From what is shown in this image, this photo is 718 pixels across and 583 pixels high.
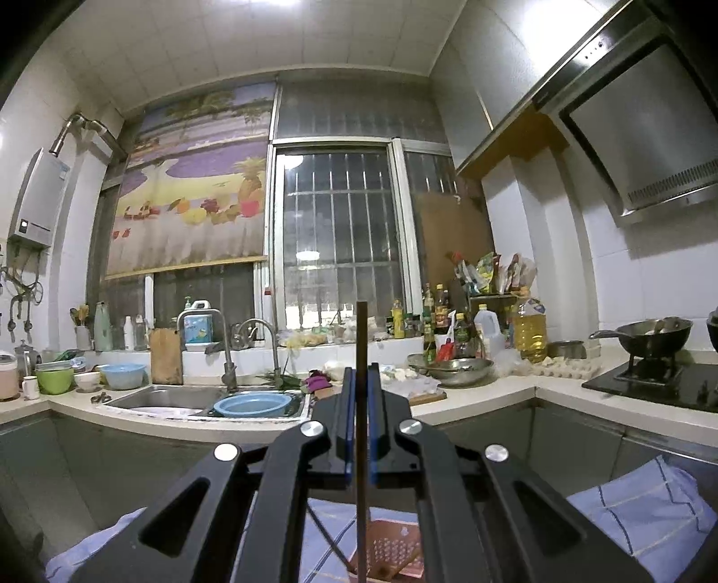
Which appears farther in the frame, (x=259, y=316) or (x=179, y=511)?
(x=259, y=316)

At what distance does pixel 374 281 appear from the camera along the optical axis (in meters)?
1.51

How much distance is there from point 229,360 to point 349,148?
53.17 inches

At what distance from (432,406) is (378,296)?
844 millimetres

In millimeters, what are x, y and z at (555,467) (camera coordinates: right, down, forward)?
(615, 508, 600)

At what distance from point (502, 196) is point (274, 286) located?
49.29 inches

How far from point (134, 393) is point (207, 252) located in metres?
0.76

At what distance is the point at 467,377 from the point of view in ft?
2.91

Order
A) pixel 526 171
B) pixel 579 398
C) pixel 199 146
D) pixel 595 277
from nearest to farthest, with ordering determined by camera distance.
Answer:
pixel 579 398, pixel 595 277, pixel 526 171, pixel 199 146

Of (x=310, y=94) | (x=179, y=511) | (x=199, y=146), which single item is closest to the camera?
(x=179, y=511)

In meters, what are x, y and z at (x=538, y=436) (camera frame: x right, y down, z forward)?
(0.594, 0.435, 0.710)

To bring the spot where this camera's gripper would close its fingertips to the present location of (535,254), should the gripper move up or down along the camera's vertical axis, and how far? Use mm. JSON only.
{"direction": "up", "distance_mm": 278}

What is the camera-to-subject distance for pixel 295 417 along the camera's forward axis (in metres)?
0.70

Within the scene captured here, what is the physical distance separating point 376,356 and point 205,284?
913 millimetres

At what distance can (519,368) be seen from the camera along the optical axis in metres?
0.88

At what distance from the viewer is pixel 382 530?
269 millimetres

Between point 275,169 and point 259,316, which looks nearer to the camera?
point 259,316

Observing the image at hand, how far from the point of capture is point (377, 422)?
0.08 metres

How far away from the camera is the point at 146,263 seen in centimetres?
114.2

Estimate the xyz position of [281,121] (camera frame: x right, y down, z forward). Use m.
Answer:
(-0.484, -1.126, 1.353)

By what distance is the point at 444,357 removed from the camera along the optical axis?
44.88 inches

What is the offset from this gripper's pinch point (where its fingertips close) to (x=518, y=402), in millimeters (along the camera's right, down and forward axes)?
(495, 266, 608)

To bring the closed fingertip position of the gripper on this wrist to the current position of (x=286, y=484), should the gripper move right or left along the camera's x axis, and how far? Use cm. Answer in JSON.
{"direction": "left", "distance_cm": 2.0}

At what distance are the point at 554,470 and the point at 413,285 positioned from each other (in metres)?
1.04

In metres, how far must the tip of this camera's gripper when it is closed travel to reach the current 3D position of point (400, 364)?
1.12

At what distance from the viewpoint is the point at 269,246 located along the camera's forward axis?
4.217 feet
